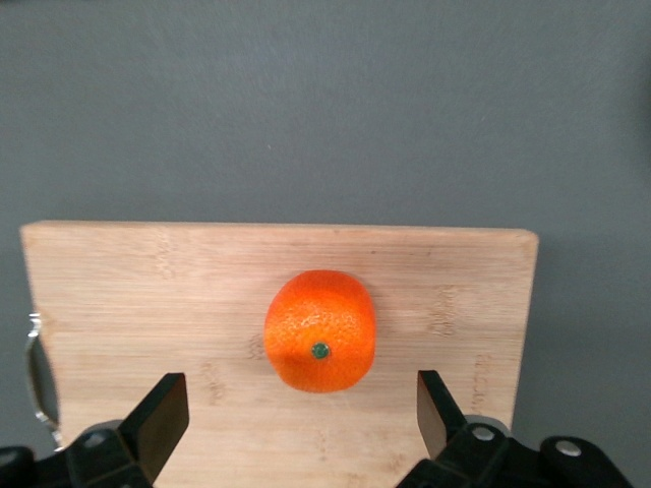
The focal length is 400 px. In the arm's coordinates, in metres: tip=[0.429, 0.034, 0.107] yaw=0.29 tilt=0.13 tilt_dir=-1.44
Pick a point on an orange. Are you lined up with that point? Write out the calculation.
Orange: at (318, 331)
Going straight down, the gripper lands at: (310, 347)
Error right in the picture ≈ 0.004 m
Error up in the picture ≈ 0.008 m
Picture right, in the arm's axes = (cos(yaw), sin(yaw)) = (cos(0.29), sin(0.29)) = (0.958, 0.286)
Picture up, in the arm's axes = (-sin(yaw), cos(yaw)) = (-0.286, 0.958)
Move = error right · picture right + error up · picture up = 0.004 · (0.958, 0.286) + 0.008 · (-0.286, 0.958) = (0.002, 0.009) m
Target = tip + move = (0.429, 0.034) + (0.002, 0.009) = (0.431, 0.043) m
Length of the move = √(0.002² + 0.009²) = 0.009 m
Lined up (within 0.02 m)? 0.009 < 0.02, so yes
